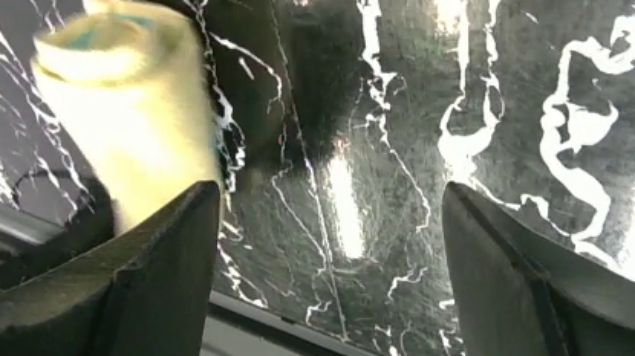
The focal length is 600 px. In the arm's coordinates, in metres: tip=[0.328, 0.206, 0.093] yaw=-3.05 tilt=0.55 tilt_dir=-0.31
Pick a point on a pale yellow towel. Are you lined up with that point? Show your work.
Pale yellow towel: pixel (121, 71)
Where the gripper would land: (450, 40)
Gap right in the image ≈ -0.114 m
Gap up in the image ≈ -0.022 m
Image right, in the arm's axes = (cos(yaw), sin(yaw)) = (cos(-3.05), sin(-3.05)) = (-0.996, -0.091)
Image up, in the arm's axes = (-sin(yaw), cos(yaw)) = (0.091, -0.996)
Move = gap right × image right + gap up × image up = -0.114 × (-0.996, -0.091) + (-0.022) × (0.091, -0.996) = (0.112, 0.032) m
Goal = tip + move = (0.328, 0.206) + (0.112, 0.032) = (0.440, 0.238) m
Distance to move = √(0.112² + 0.032²) = 0.116 m
Lined up (within 0.02 m)? 0.116 ≥ 0.02, so no
